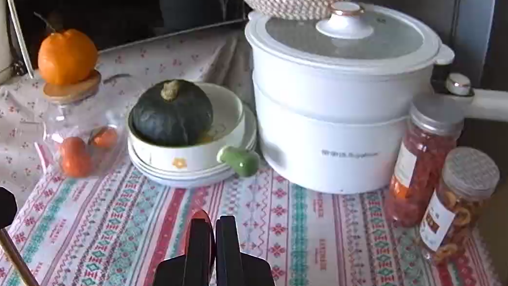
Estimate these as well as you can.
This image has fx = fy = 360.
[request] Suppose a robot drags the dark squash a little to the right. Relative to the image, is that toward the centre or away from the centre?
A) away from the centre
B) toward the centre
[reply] B
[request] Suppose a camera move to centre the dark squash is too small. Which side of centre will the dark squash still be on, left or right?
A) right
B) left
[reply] B
